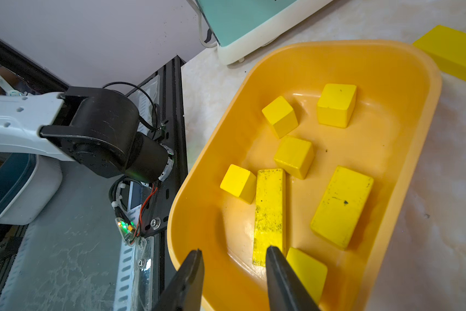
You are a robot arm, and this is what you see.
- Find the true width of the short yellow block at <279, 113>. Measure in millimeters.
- about 29mm
